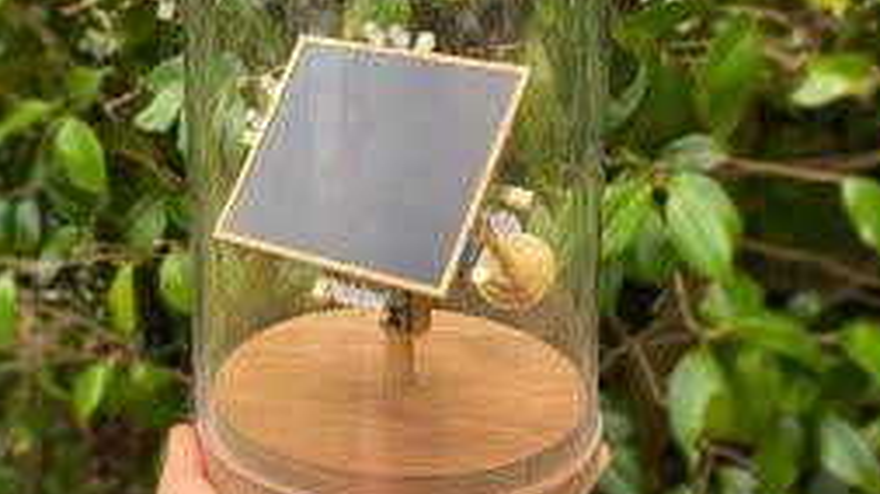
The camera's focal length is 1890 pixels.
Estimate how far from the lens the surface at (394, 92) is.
I'd say 493 mm.
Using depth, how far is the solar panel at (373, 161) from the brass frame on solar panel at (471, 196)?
Roughly 34 mm.
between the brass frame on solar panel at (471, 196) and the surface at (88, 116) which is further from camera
The surface at (88, 116) is more distant.
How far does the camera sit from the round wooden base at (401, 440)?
It's about 494 mm away.
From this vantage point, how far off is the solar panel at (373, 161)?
Maybe 485 mm.
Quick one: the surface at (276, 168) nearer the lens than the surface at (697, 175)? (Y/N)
Y.
